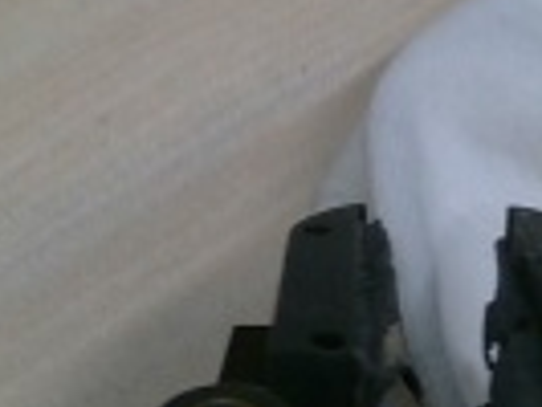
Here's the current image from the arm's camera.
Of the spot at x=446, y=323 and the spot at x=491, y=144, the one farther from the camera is the spot at x=491, y=144.
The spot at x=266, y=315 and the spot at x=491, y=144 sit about 40mm from each other.
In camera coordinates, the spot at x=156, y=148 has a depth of 136mm.
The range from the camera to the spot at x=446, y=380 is 96mm.
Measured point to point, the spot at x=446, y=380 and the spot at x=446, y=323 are 6mm apart.
